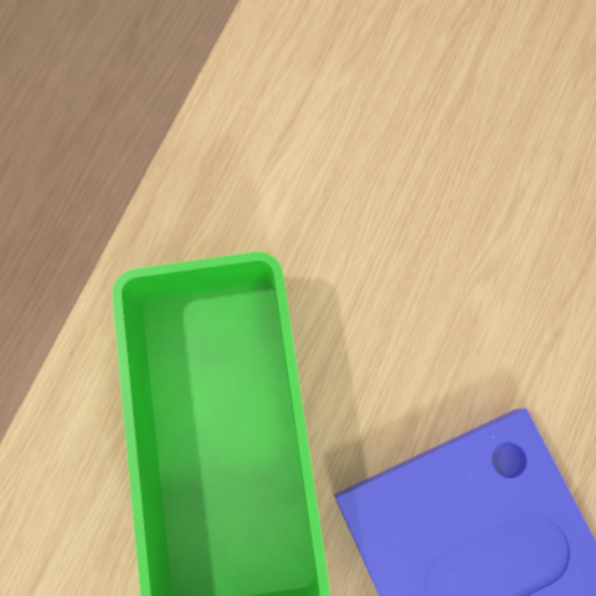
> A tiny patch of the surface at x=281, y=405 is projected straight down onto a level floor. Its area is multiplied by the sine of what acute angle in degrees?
90 degrees
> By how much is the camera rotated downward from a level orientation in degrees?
79 degrees
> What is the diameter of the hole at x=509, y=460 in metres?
0.028 metres
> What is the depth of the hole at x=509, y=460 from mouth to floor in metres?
0.016 metres
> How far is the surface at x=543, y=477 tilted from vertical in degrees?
90 degrees
